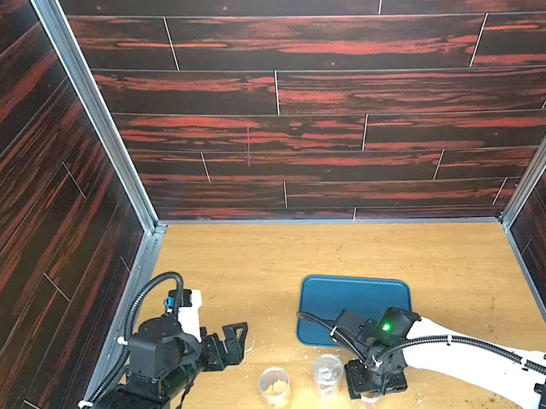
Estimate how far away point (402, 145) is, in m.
1.004
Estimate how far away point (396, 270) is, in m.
1.102
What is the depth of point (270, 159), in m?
1.052
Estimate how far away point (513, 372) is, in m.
0.458
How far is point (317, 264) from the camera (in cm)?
111.9
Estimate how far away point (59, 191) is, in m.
0.815
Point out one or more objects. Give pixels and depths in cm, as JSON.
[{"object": "clear jar with yellow snacks", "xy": [274, 381], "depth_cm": 81.9}]
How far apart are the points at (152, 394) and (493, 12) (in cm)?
95.8
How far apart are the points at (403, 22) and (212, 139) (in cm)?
54.4
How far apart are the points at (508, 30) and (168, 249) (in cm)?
105.6
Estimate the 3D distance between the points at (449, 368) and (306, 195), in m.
0.762
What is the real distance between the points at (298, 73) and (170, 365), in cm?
69.6
